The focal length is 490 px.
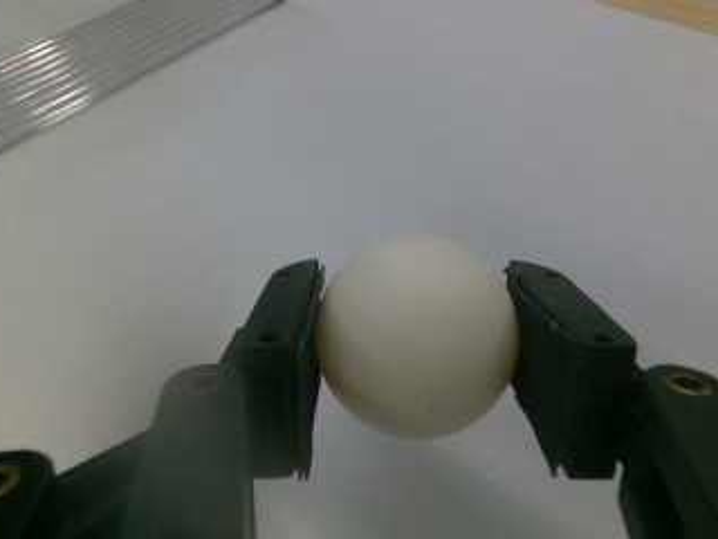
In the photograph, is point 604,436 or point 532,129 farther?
point 532,129

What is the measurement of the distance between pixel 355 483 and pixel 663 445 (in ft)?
0.349

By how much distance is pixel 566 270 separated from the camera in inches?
7.38

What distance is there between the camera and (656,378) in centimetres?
6.6

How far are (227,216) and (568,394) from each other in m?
0.179

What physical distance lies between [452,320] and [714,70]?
0.274 m

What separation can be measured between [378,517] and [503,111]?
201mm

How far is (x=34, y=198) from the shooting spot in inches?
9.39

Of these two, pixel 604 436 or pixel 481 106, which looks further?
pixel 481 106

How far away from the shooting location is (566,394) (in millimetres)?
73

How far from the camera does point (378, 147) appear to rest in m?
0.242

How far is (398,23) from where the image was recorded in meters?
0.315

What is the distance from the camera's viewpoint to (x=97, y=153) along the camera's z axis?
0.840 ft

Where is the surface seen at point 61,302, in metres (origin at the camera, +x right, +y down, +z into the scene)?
(-0.120, 0.013, 0.199)

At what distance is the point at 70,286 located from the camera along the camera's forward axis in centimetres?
20.3

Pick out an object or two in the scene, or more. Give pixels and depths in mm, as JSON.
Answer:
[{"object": "white ball", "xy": [416, 335], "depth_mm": 80}]

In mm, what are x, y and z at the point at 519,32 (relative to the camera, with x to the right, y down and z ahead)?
(99, -145, 295)

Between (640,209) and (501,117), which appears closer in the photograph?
(640,209)
